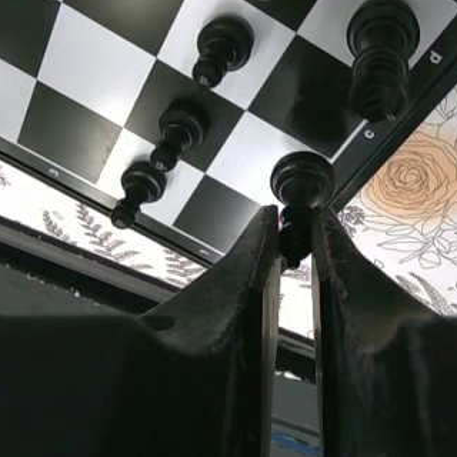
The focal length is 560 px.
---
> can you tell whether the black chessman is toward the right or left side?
right
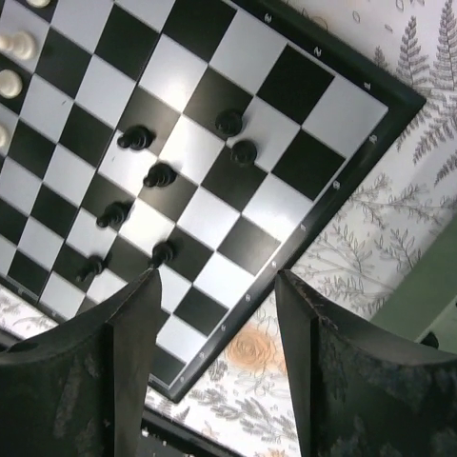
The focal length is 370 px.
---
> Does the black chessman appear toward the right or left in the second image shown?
left
